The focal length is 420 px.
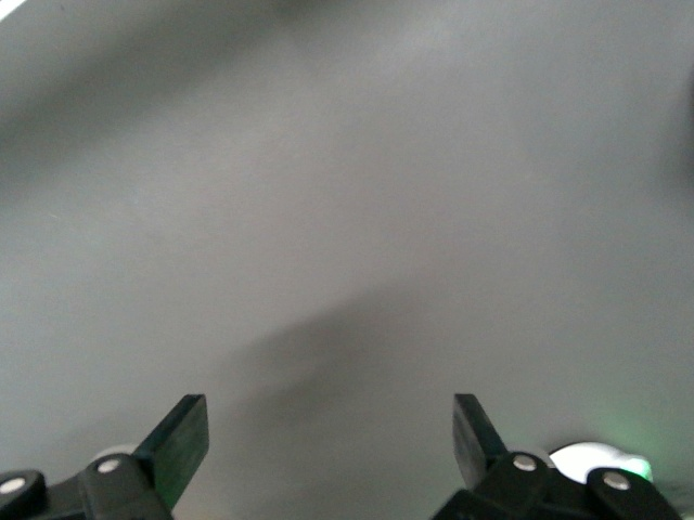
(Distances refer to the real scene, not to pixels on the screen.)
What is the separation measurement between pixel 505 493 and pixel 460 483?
0.696m

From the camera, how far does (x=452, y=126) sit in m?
0.541

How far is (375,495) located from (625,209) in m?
0.597

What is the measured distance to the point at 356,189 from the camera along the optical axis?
0.577m

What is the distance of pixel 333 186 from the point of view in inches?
22.80

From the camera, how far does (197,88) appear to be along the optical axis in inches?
22.08

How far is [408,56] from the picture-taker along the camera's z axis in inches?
20.60

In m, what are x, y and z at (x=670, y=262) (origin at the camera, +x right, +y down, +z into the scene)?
(0.432, 0.001, 0.559)

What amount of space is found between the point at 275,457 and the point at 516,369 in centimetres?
42.7

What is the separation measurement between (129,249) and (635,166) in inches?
28.26

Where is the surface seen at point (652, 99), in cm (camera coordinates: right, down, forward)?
(36.9, -19.9, 50.7)

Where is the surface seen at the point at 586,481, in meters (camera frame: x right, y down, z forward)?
(0.061, 0.057, 0.108)

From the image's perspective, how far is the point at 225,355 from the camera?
26.55 inches

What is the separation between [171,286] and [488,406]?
20.70 inches

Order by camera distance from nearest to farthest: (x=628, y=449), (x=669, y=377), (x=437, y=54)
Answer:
1. (x=437, y=54)
2. (x=669, y=377)
3. (x=628, y=449)

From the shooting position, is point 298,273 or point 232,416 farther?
point 232,416

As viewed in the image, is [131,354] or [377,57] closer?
[377,57]

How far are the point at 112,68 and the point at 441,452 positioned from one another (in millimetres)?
755

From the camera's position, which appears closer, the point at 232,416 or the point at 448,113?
the point at 448,113

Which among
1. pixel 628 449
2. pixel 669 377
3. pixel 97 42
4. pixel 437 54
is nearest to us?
pixel 437 54

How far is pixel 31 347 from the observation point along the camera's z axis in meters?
0.708

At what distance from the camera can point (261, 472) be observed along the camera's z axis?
733 mm

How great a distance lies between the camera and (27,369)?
2.379ft
